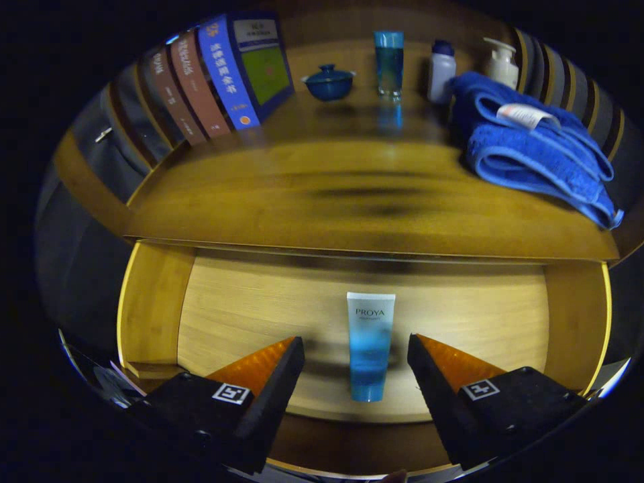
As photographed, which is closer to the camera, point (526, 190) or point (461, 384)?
point (461, 384)

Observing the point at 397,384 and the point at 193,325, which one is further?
the point at 193,325

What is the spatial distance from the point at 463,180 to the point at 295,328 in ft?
0.706

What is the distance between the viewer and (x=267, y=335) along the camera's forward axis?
0.684ft

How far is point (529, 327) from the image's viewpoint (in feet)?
0.461

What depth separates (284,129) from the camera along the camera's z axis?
0.215 metres

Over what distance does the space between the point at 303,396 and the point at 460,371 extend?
0.171 metres

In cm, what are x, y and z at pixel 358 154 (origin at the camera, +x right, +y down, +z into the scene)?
(2.8, -8.2, 16.6)

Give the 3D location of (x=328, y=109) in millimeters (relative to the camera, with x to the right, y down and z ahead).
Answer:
(0, -190, 228)

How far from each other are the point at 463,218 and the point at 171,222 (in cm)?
23.7

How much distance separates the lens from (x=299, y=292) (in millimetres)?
222

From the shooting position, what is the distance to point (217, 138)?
24.6cm

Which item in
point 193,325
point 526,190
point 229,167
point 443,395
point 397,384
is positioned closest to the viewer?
point 443,395

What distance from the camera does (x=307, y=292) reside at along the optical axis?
22.0 centimetres

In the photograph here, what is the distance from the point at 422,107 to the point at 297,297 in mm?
296

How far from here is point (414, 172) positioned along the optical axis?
0.475 feet

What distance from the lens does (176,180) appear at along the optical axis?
21.1cm

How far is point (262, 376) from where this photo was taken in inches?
3.35

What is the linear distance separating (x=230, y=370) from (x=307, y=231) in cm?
10.3

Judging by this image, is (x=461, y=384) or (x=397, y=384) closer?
(x=461, y=384)

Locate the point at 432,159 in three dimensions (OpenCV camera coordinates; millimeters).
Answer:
(85, -78, 149)

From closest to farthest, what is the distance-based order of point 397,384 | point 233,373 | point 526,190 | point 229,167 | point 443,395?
point 443,395 < point 233,373 < point 526,190 < point 397,384 < point 229,167

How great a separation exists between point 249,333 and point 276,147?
22.1 cm
